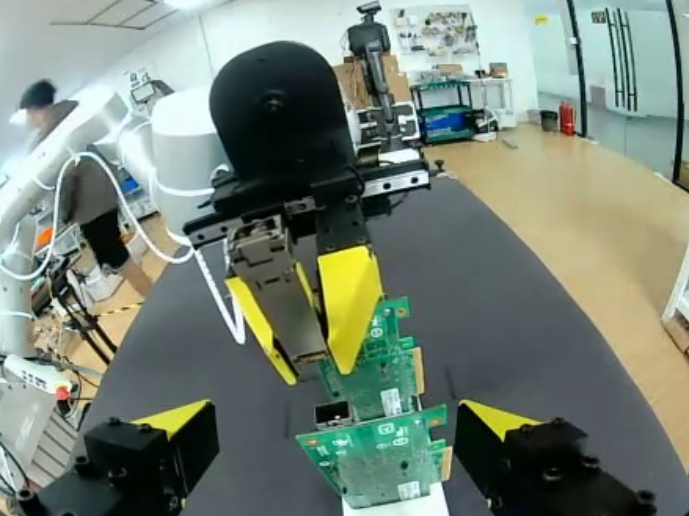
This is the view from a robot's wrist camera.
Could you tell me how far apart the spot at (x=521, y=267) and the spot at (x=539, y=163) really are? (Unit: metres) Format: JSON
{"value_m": 2.83}
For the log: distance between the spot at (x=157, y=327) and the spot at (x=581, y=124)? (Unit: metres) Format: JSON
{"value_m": 4.71}
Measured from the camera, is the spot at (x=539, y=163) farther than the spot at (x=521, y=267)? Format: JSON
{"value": true}
